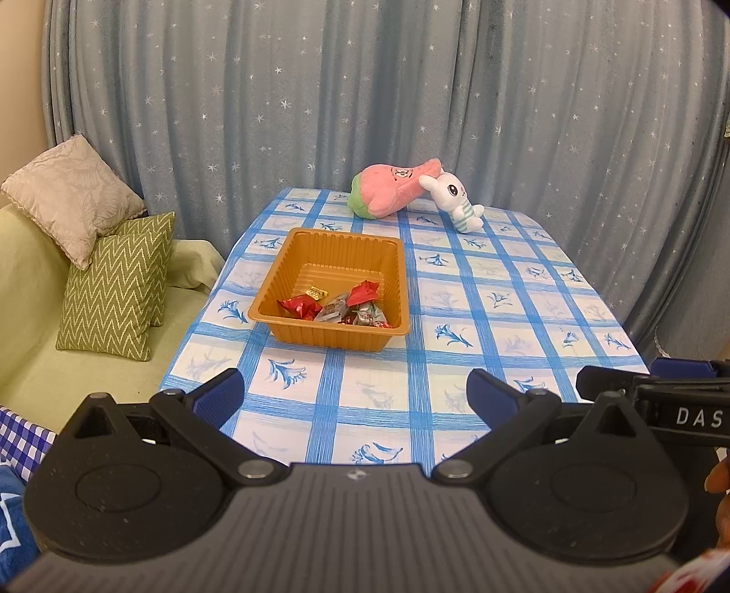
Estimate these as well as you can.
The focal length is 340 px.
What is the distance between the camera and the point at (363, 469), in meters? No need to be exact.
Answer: 0.06 m
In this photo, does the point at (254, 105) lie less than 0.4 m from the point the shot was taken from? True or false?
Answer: false
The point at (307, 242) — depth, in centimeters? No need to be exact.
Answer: 64 cm
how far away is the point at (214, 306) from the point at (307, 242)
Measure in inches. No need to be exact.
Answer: 8 in
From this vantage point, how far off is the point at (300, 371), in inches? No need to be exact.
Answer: 17 in
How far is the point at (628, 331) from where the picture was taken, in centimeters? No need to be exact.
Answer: 128 cm
